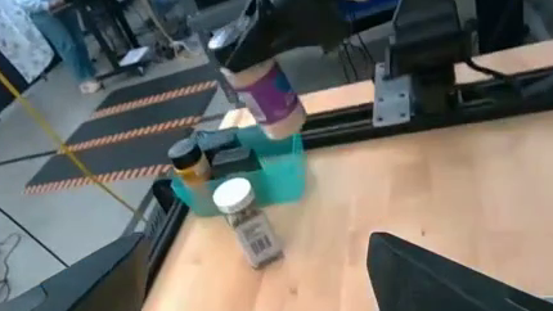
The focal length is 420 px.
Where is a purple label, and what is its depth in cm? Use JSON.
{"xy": [270, 98], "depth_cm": 38.9}
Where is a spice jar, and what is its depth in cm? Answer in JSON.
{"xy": [233, 197], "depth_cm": 45.7}
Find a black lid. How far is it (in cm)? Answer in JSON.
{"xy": [184, 152], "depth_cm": 57.3}
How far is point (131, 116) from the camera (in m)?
3.476
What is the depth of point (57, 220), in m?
2.630
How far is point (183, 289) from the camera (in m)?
0.533
